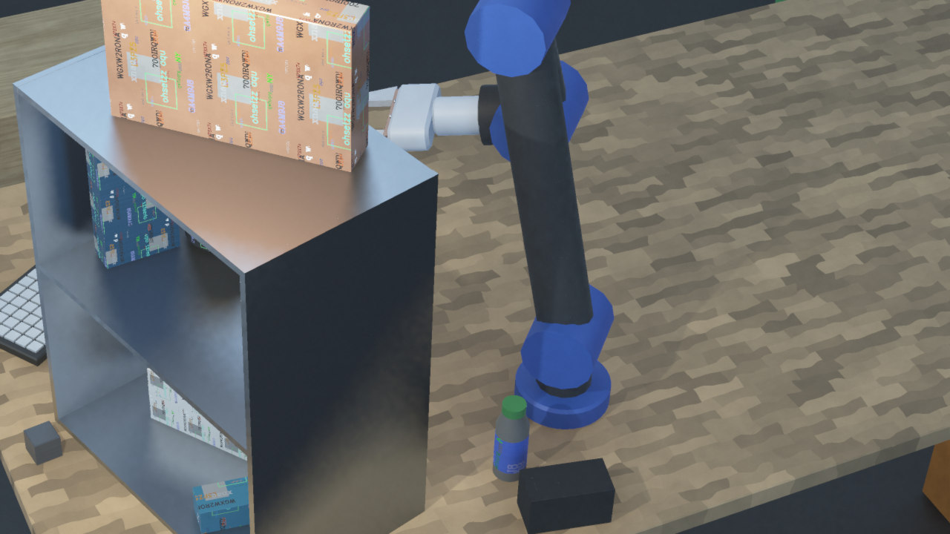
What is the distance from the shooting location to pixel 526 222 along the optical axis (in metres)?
2.449

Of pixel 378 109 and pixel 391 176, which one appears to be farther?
pixel 378 109

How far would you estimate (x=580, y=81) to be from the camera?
8.064 feet

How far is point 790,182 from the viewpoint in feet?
9.968

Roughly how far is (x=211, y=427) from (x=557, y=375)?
44.0cm

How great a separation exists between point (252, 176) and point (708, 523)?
1.676 m

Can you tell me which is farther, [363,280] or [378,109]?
[378,109]

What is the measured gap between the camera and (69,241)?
242.2cm

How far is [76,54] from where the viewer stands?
4.219 m

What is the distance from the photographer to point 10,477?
2524mm

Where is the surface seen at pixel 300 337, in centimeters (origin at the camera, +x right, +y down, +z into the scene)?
(-18.4, 7.5, 213.3)

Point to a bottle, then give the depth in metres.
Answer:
(510, 439), 2.487 metres

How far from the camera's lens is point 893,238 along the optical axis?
2946 millimetres

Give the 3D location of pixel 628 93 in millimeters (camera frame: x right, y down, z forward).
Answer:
(243, -275, 3198)

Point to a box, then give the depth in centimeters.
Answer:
(246, 73), 211.0 centimeters

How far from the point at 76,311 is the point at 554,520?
64.4cm

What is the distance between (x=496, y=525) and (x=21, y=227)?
2.850ft

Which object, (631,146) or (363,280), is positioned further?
(631,146)

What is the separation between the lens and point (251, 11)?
2058 mm
